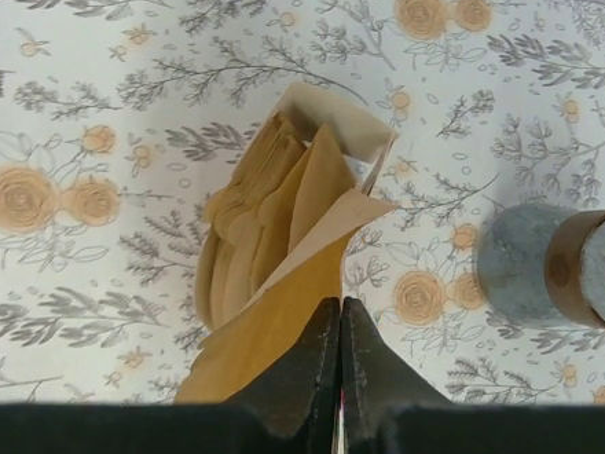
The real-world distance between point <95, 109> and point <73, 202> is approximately 2.3 inches.
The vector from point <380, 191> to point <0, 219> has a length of 9.3 inches.
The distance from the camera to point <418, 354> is 14.7 inches.
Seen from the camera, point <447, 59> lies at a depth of 15.1 inches.
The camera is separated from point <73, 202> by 13.4 inches.
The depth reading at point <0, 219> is 13.1 inches.
